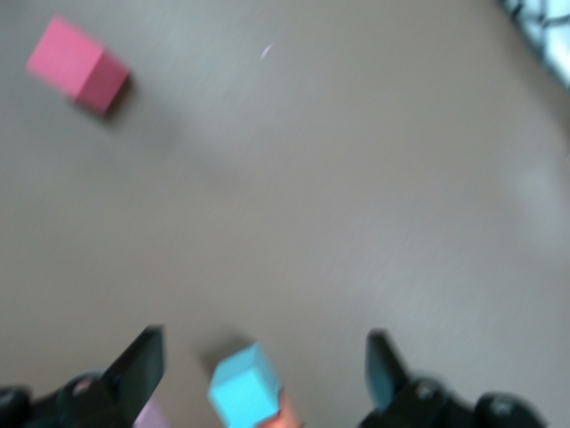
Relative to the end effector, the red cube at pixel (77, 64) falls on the left.
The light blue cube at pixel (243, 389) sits 9.6 inches from the gripper's fingertips.
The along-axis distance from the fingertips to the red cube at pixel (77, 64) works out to 8.2 inches.
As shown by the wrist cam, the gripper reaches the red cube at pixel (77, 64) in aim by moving up.
